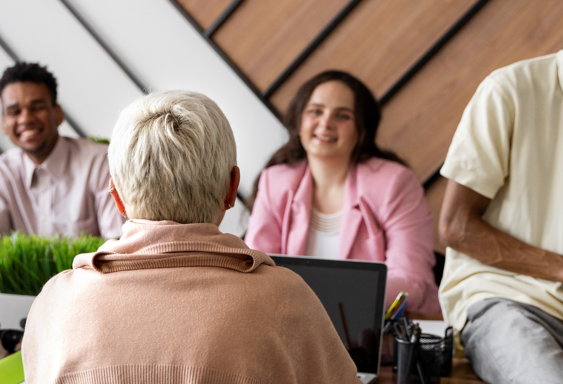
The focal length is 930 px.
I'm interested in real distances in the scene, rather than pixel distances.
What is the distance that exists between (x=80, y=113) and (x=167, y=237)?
2.65 meters

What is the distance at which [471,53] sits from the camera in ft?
10.9

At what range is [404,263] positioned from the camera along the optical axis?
274cm

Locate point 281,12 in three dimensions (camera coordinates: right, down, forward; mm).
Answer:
(-2, -675, 3508)

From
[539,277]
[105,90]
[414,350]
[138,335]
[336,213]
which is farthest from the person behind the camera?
[105,90]

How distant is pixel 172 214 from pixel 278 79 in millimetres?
2273

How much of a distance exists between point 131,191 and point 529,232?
4.14ft

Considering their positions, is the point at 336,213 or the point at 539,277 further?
the point at 336,213

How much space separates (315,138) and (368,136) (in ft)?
0.56

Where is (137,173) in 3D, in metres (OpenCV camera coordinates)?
(-0.20, -0.03, 1.31)

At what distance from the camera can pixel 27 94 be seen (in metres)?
3.24

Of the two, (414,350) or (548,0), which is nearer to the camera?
(414,350)

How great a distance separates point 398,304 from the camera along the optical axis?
6.55 ft

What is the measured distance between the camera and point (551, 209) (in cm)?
229

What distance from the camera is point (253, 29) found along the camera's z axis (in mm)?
3555

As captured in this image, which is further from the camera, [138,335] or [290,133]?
[290,133]

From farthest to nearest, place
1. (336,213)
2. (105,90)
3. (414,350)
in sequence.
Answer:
(105,90), (336,213), (414,350)

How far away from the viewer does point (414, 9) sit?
11.0 feet

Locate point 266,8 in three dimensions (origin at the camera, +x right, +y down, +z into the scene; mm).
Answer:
(-57, -695, 3526)

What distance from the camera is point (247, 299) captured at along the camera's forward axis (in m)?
1.23

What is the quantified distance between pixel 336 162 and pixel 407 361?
1121 mm

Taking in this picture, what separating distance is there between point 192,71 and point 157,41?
190 millimetres

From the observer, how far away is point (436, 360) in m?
1.90
